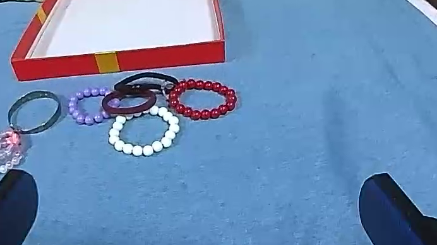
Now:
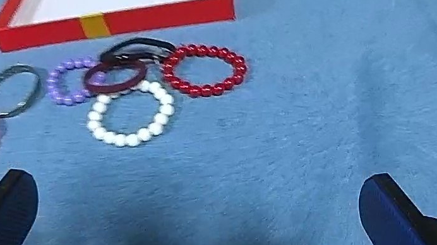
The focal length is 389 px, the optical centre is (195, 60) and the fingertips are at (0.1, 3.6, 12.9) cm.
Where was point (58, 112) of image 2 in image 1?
[80, 129]
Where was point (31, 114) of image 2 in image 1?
[54, 131]
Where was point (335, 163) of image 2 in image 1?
[309, 166]
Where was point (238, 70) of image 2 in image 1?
[229, 99]
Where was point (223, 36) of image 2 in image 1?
[216, 73]
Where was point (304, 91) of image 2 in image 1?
[282, 114]
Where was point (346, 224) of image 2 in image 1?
[319, 212]
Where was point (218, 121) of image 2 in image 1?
[216, 136]
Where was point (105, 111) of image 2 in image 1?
[121, 129]
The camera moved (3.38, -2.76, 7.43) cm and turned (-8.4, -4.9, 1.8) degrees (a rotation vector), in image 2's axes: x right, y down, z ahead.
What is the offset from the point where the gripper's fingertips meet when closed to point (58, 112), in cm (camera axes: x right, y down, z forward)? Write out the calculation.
In image 1: (80, 129)
Lens distortion: small
With the camera's turn undone = (80, 129) rotated by (8.4, 4.9, -1.8) degrees = (118, 73)
Shift in x = 118 - 58 = 60 px
Pixels from centre = 118 - 195 = -77 px
Depth = (focal length * move right - pixels from centre * move ahead) / shift = (389 * 3.38 - (-77) * 7.43) / 60 = (1314.82 - (-572.11)) / 60 = 1886.93 / 60 = 31.4 cm
Right of the camera ~ -11.6 cm
Down from the camera ~ 4.4 cm
From the fingertips = (right, down, depth) - fingertips = (-11.6, 4.4, 31.4) - (0.1, 3.6, 12.9) = (-11.7, 0.8, 18.5) cm
Between the fingers? no
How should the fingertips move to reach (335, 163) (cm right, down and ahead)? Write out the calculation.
In image 1: (309, 166)
Lens distortion: large, but it has little effect on this depth
With the camera's turn undone = (309, 166) rotated by (8.4, 4.9, -1.8) degrees = (345, 105)
Shift in y = 105 - 163 = -58 px
Pixels from centre = 105 - 60 = 45 px
Depth = (focal length * move down - pixels from centre * move ahead) / shift = (389 * (-2.76) - 45 * 7.43) / (-58) = (-1073.64 - 334.35) / (-58) = -1407.99 / (-58) = 24.3 cm
Right of the camera ~ 9.4 cm
Down from the camera ~ 7.0 cm
From the fingertips = (right, down, depth) - fingertips = (9.4, 7.0, 24.3) - (0.1, 3.6, 12.9) = (9.3, 3.4, 11.4) cm
Between the fingers? no
